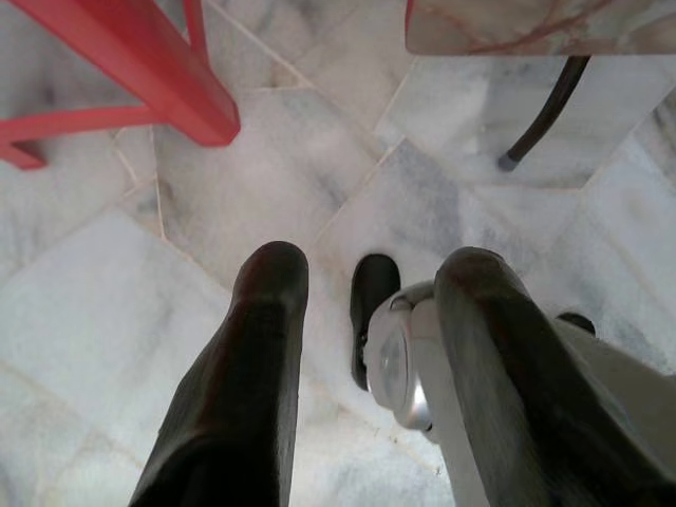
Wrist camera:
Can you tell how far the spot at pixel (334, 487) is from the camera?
In this image, the depth of the spot at pixel (334, 487) is roughly 0.639 metres.
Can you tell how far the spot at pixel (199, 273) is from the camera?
In this image, the depth of the spot at pixel (199, 273) is roughly 0.636 metres.
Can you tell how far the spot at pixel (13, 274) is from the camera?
In this image, the depth of the spot at pixel (13, 274) is roughly 0.637 metres.
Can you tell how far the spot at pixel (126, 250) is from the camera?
In this image, the depth of the spot at pixel (126, 250) is roughly 0.635 metres.
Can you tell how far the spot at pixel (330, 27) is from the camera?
In this image, the depth of the spot at pixel (330, 27) is roughly 0.633 metres.
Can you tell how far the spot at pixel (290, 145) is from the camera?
In this image, the depth of the spot at pixel (290, 145) is roughly 0.636 metres.
